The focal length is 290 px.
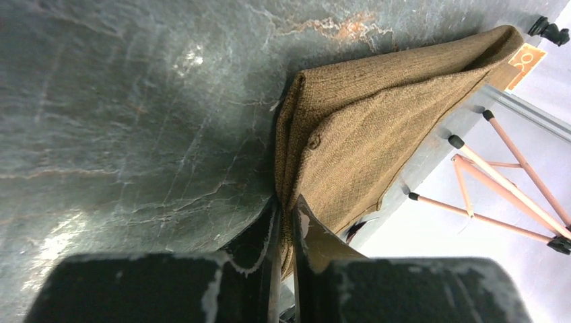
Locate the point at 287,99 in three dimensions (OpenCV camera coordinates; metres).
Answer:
(-0.001, -0.022, 0.101)

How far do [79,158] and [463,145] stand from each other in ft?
2.024

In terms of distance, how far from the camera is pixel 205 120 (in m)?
0.082

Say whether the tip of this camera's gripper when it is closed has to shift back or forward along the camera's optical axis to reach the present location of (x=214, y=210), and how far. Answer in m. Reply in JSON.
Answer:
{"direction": "back", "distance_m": 0.031}

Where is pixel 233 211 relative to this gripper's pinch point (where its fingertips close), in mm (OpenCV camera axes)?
(-24, 4, -18)

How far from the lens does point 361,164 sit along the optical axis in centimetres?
18.8

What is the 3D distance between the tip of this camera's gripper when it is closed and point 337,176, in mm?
38

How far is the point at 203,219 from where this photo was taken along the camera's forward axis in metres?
0.118

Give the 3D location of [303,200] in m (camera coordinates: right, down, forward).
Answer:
(0.006, 0.017, 0.130)

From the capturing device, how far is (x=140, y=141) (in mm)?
71

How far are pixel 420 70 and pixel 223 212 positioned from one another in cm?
12.6

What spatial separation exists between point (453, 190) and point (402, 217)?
0.161 meters

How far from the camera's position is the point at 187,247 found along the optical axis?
0.124 m

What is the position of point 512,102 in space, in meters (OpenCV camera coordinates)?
(0.621, -0.167, 0.804)

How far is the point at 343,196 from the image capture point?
0.206 m

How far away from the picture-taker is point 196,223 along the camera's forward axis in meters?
0.115

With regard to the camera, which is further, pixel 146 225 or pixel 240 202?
pixel 240 202

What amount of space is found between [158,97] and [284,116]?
1.87 inches

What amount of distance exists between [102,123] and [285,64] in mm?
53

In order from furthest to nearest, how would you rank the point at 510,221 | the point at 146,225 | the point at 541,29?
the point at 510,221
the point at 541,29
the point at 146,225

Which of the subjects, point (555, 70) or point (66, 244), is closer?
point (66, 244)

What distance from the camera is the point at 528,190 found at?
725 mm

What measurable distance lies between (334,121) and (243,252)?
66mm

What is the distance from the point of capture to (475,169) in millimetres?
659

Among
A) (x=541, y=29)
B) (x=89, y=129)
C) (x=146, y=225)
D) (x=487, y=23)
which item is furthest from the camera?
(x=541, y=29)

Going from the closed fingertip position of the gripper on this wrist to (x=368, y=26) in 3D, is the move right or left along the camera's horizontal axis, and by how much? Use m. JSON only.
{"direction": "right", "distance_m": 0.031}

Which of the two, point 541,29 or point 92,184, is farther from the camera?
point 541,29
